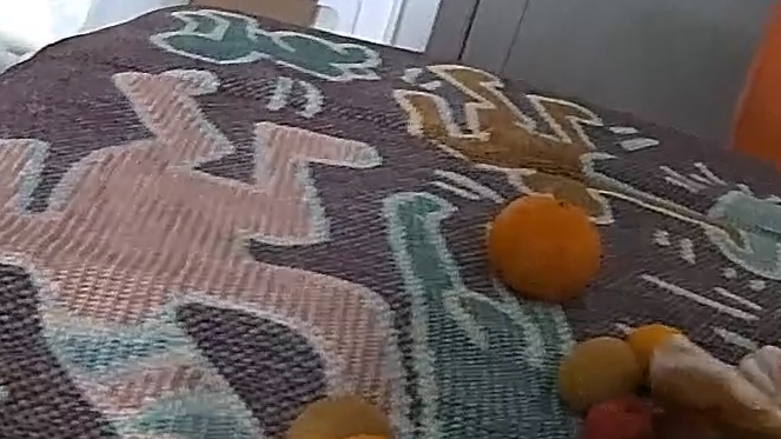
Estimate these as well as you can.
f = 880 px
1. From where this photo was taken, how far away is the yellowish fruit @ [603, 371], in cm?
26.9
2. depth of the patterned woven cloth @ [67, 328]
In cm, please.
24.2
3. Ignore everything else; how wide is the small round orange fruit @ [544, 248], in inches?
1.7
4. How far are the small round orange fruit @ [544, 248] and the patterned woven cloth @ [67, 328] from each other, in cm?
17.2
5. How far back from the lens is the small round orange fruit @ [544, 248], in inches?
12.6
